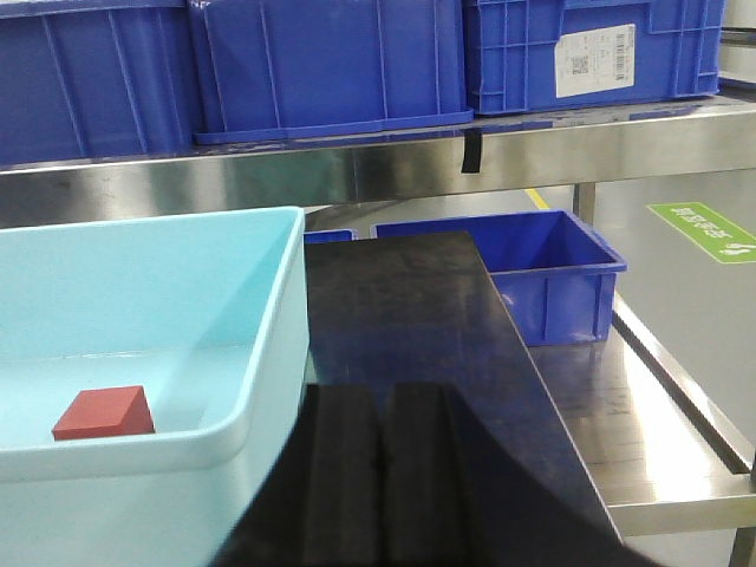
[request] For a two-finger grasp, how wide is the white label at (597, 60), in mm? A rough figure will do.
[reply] approximately 100 mm
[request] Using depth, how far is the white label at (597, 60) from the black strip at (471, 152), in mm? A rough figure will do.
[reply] approximately 285 mm
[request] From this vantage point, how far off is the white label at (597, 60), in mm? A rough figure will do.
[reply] approximately 733 mm
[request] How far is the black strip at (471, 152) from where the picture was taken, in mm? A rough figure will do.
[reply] approximately 568 mm
